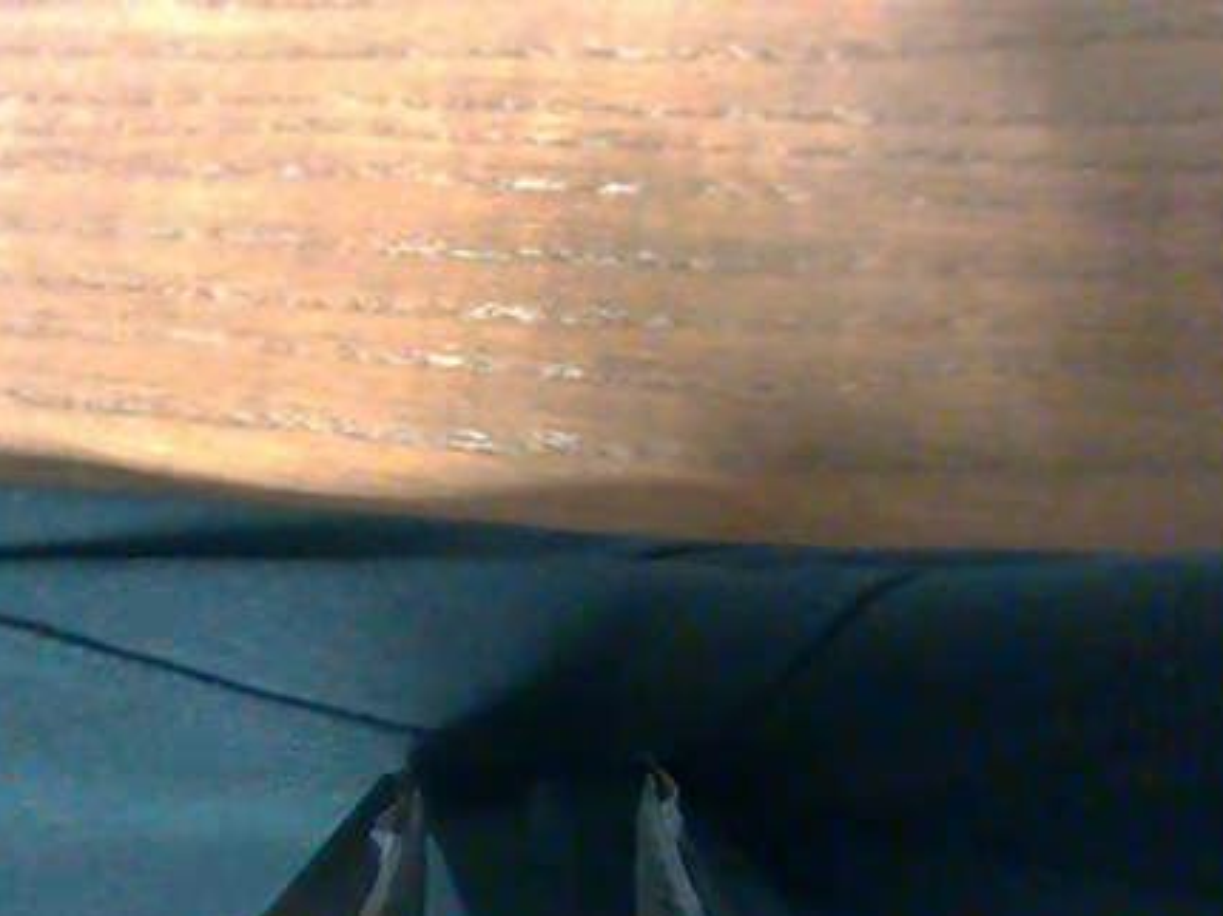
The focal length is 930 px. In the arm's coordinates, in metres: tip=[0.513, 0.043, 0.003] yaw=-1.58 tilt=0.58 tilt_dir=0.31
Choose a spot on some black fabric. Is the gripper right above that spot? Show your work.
Black fabric: at (29, 712)
Where the gripper would land: (544, 826)
Offset right in the image ≈ -0.068 m
Offset up in the image ≈ 0.010 m
Image right, in the arm's axes = (cos(yaw), sin(yaw)) = (cos(-1.58), sin(-1.58)) = (-0.009, -1.000)
Image up, in the arm's axes = (-sin(yaw), cos(yaw)) = (1.000, -0.009)
Move = offset right × image right + offset up × image up = -0.068 × (-0.009, -1.000) + 0.010 × (1.000, -0.009) = (0.011, 0.068) m
Target = tip + move = (0.513, 0.043) + (0.011, 0.068) = (0.524, 0.111) m
Length of the move = √(0.011² + 0.068²) = 0.069 m
Lined up (within 0.02 m)? 0.069 ≥ 0.02, so no
